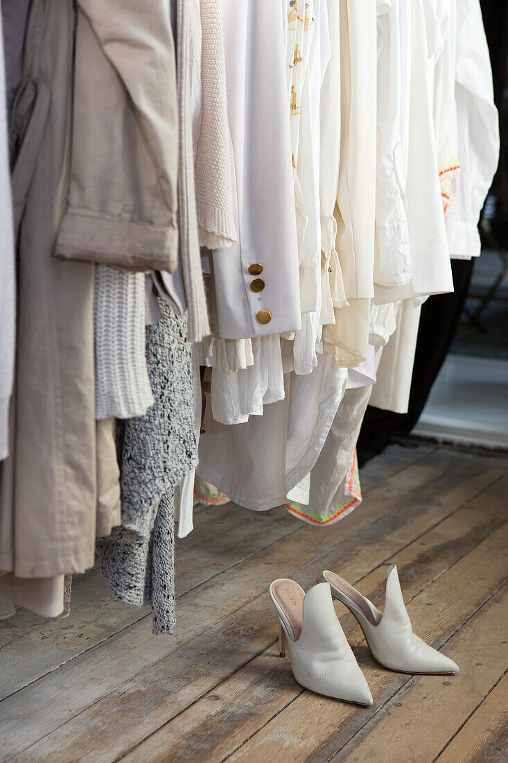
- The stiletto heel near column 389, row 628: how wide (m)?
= 0.08
